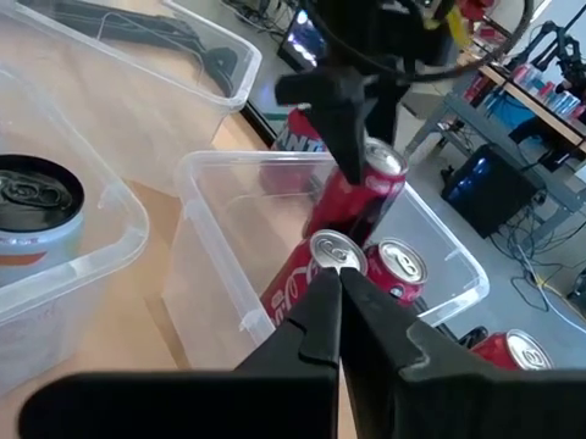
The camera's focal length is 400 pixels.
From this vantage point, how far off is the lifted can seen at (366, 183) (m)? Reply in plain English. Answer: Roughly 0.35 metres from the viewpoint.
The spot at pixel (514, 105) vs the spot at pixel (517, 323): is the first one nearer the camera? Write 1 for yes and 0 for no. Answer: 0
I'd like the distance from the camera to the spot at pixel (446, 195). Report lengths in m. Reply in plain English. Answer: 2.90 metres or so.
